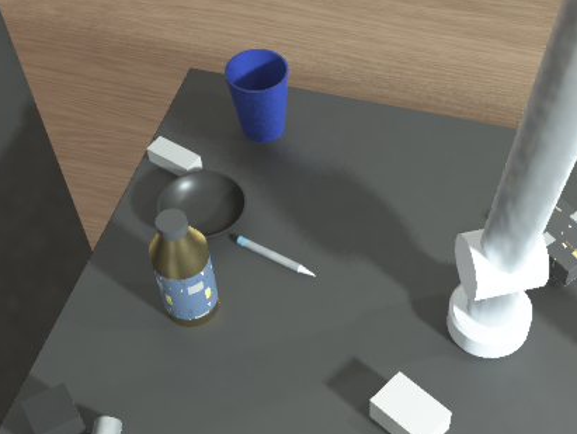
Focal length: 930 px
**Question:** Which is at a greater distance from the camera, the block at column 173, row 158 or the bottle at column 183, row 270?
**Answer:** The block.

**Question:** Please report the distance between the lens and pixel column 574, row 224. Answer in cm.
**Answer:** 103.7 cm.

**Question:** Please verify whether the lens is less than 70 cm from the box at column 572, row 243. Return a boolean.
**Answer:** False

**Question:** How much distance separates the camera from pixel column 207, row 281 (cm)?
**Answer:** 97.3 cm.

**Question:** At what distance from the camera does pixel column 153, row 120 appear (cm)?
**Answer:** 218.4 cm.

